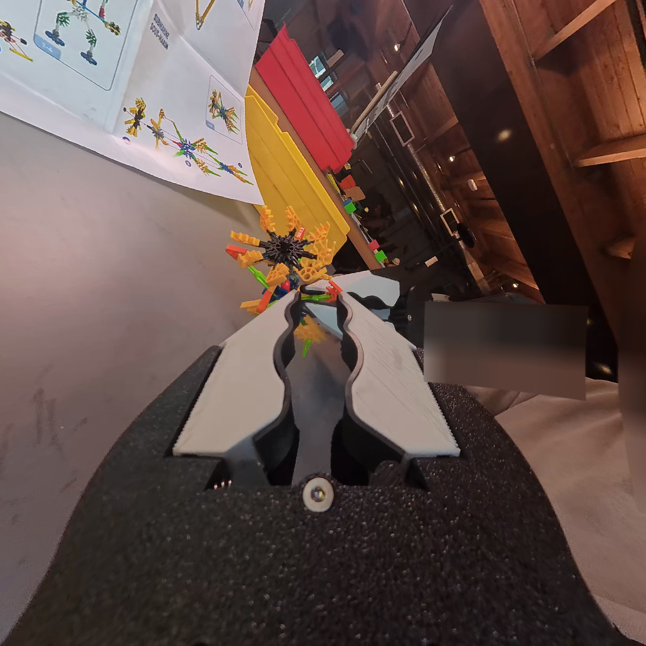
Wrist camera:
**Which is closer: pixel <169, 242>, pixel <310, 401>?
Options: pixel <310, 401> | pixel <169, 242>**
pixel <169, 242>

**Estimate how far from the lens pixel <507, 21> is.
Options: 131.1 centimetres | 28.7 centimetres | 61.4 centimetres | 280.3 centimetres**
280.3 centimetres

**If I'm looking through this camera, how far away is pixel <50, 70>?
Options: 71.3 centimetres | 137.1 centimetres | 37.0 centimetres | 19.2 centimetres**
19.2 centimetres

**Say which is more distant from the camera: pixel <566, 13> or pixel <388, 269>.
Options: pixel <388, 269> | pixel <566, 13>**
pixel <566, 13>

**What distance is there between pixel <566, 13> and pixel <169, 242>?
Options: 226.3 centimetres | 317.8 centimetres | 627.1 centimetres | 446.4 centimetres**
446.4 centimetres

